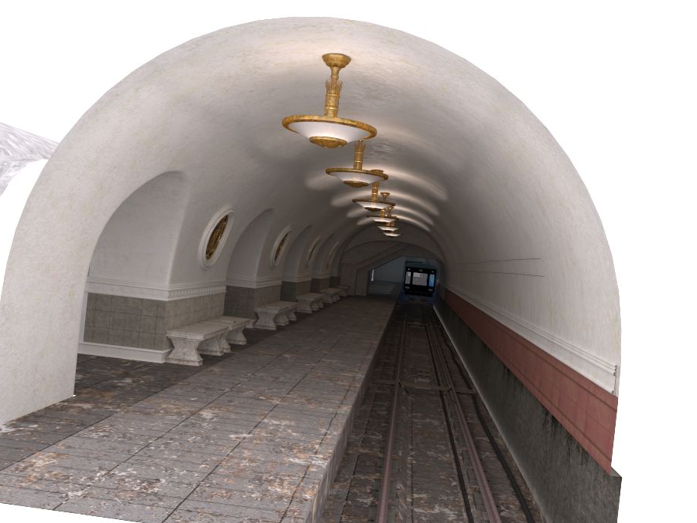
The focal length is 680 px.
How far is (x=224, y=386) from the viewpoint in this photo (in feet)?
30.6

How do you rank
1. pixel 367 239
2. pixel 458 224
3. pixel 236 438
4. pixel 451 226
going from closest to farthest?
pixel 236 438 < pixel 458 224 < pixel 451 226 < pixel 367 239

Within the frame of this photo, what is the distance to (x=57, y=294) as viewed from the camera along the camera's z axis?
730 cm

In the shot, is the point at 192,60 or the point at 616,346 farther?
the point at 192,60

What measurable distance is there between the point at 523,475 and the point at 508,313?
3.21m

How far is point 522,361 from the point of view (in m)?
10.5

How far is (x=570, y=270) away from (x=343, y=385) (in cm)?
420

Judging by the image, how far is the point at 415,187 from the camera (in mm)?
17208

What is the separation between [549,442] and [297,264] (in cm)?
1476

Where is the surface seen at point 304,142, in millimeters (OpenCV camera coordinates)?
(-749, -2009, 11497)

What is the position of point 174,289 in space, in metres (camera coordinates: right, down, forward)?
(-2.77, 0.45, 10.82)

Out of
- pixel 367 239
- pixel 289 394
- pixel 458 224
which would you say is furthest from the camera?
pixel 367 239

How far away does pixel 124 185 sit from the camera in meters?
7.95

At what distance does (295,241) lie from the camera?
2228 centimetres

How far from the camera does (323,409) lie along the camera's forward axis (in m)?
8.49

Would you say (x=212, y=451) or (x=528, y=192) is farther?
(x=528, y=192)

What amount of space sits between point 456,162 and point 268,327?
7.69 meters

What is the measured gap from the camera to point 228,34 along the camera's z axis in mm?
6271

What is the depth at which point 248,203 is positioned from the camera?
13.1 metres

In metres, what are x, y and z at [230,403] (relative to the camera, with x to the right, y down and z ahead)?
(-1.45, 1.74, 8.31)

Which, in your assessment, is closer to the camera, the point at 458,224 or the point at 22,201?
the point at 22,201

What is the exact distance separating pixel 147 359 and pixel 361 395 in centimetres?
343

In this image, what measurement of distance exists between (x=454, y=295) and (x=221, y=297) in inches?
617
